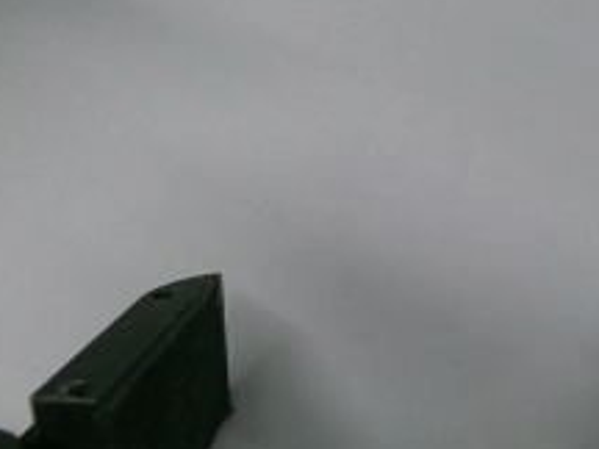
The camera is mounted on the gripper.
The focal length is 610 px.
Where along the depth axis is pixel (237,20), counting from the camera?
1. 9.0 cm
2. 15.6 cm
2.

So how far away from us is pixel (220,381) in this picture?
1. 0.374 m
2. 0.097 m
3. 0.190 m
2.

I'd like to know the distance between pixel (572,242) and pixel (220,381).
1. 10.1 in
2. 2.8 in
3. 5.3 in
2.

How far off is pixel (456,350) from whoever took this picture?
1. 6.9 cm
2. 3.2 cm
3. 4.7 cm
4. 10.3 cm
4.

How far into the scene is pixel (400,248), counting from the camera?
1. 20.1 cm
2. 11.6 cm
2.

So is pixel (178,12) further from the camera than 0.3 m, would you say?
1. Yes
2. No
2.

